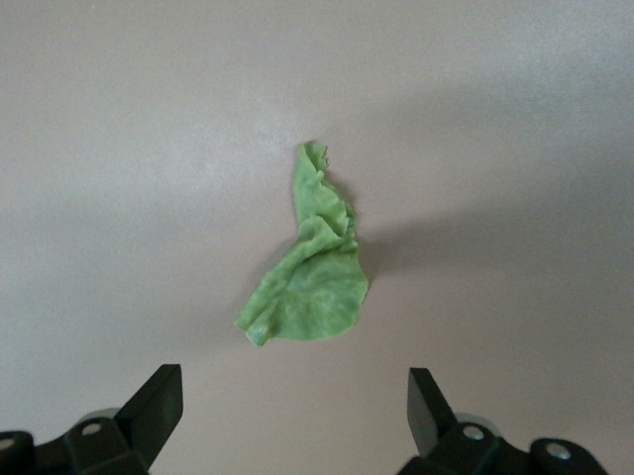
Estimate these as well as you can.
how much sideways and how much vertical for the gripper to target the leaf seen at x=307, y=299 Right by 0.0 in, then up by 0.3 in
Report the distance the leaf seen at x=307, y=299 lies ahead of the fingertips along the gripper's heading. 4.8 in
